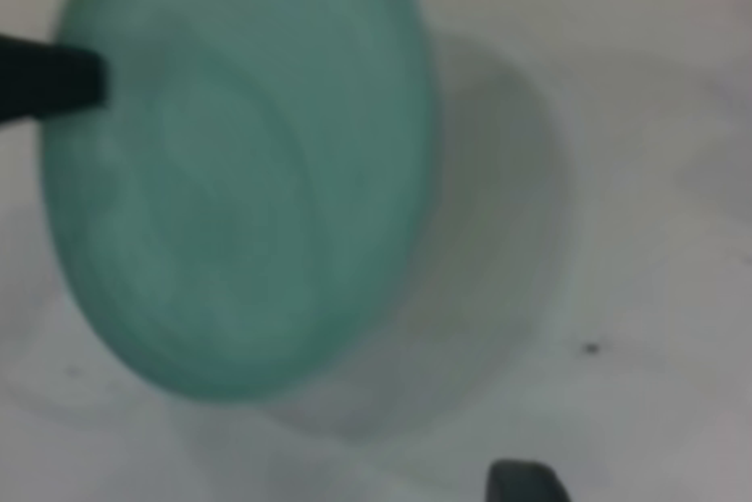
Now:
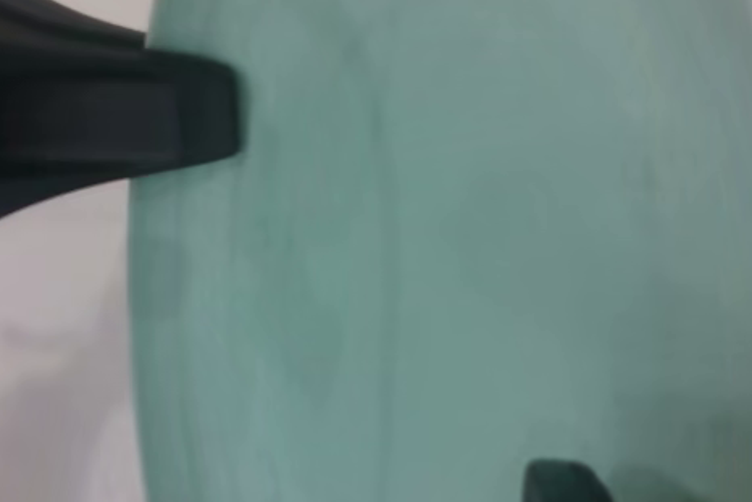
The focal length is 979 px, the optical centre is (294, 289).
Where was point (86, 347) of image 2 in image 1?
out of view
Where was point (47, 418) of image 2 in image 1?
out of view
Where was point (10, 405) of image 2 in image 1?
out of view
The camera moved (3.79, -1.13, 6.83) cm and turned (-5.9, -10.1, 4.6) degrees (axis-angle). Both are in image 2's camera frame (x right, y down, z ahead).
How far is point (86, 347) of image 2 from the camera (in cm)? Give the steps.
In image 1: out of view, so can't triangulate
Depth ≈ 53.1 cm
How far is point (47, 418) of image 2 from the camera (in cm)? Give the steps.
In image 1: out of view, so can't triangulate
Depth ≈ 54.3 cm
